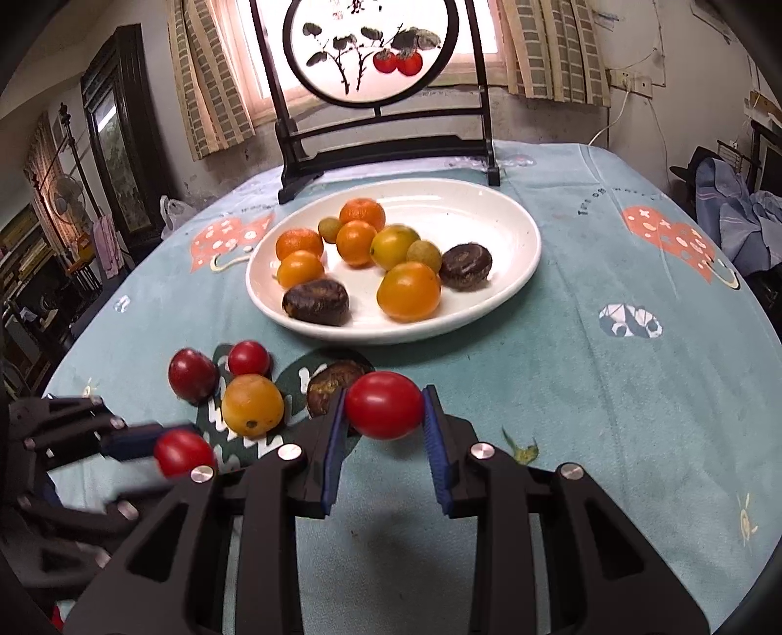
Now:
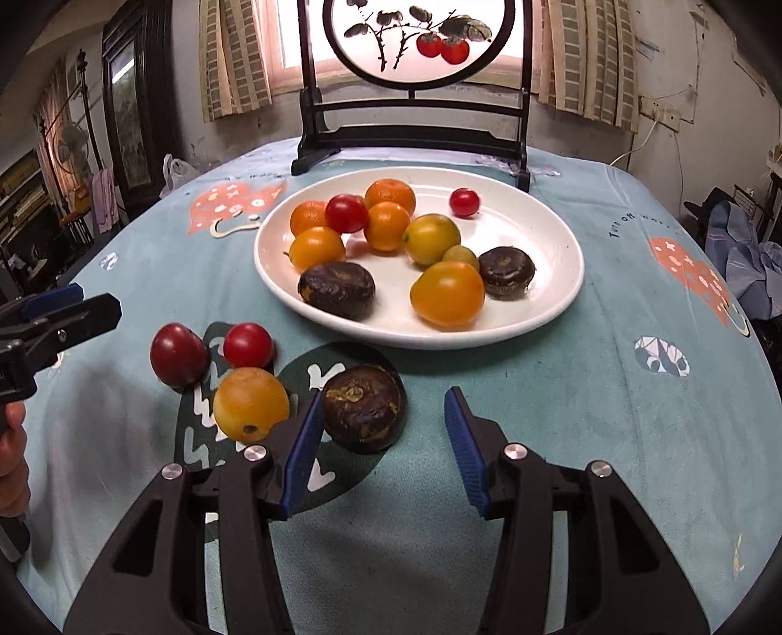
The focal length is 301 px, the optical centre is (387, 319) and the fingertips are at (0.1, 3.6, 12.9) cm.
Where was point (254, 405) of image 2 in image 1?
[252, 402]
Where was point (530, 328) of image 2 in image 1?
[484, 312]
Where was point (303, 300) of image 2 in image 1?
[288, 315]
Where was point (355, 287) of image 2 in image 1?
[328, 299]
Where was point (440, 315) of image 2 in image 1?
[402, 312]
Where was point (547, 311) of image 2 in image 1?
[497, 295]
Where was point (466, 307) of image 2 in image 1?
[423, 301]
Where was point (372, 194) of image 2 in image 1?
[344, 215]
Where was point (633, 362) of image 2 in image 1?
[598, 331]
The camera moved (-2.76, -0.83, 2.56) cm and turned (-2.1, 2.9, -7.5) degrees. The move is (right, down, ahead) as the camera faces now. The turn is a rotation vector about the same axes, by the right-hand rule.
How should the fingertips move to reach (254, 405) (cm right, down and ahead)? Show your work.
In image 1: (252, 402)
Lens distortion: significant, but it mostly cancels in the depth
Without the rotation = (252, 402) rotated by (2.1, -2.9, 7.5) degrees = (225, 373)
Parallax in y = 373 − 405 = -32 px
Pixels from centre = 373 − 319 = 54 px
Depth = (focal length × move down − pixels from centre × move ahead) / parallax = (301 × (-0.83) − 54 × 2.56) / (-32) = (-249.83 − 138.24) / (-32) = -388.07 / (-32) = 12.1 cm
Right of the camera ≈ -5.9 cm
Down from the camera ≈ 3.8 cm
From the fingertips = (right, down, depth) − fingertips = (-5.9, 3.8, 12.1) − (0.1, 3.6, 12.9) = (-6.0, 0.2, -0.8) cm
Between the fingers? no
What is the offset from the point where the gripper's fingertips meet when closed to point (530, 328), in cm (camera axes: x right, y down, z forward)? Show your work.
In image 1: (484, 312)
Lens distortion: too large to triangulate
Depth by eye ≈ 13.6 cm
Right of the camera ≈ 7.0 cm
Down from the camera ≈ 0.4 cm
From the fingertips = (right, down, depth) − fingertips = (7.0, 0.4, 13.6) − (0.1, 3.6, 12.9) = (6.9, -3.2, 0.7) cm
Between the fingers? no
